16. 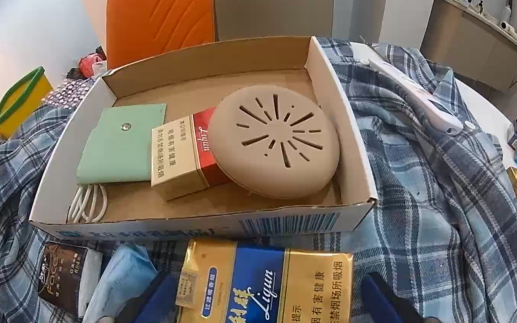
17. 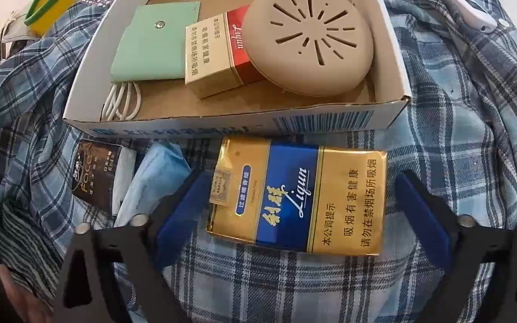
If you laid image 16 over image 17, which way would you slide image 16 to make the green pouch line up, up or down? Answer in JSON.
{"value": "up"}

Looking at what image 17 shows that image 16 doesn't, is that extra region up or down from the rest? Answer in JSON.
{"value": "down"}

